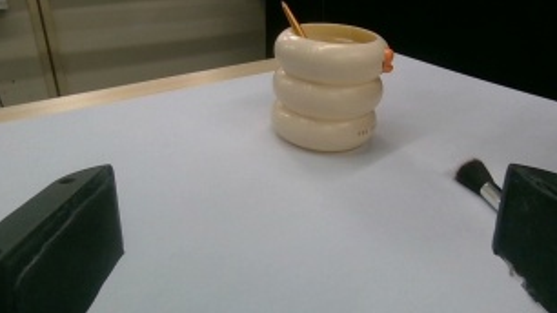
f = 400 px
width of the holder (centimetres):
9.5
camera range to the holder (centimetres):
33.2
